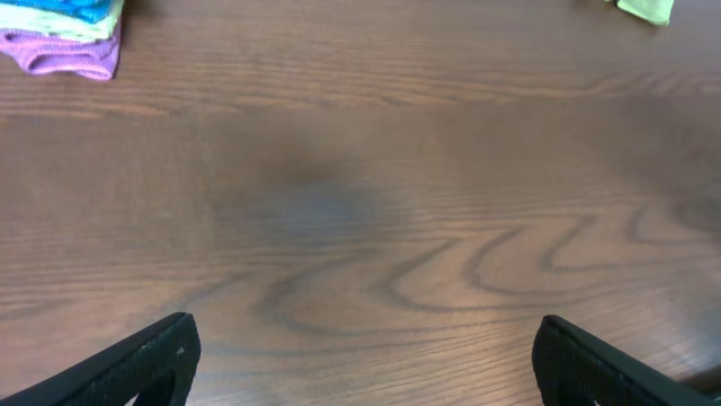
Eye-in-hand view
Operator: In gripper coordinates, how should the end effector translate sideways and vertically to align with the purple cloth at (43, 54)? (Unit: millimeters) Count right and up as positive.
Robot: -309, 47
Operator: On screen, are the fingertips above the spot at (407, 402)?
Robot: yes
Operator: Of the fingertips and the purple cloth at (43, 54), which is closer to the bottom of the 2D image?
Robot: the fingertips
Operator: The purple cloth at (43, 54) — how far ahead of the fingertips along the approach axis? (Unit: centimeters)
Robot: 30.4
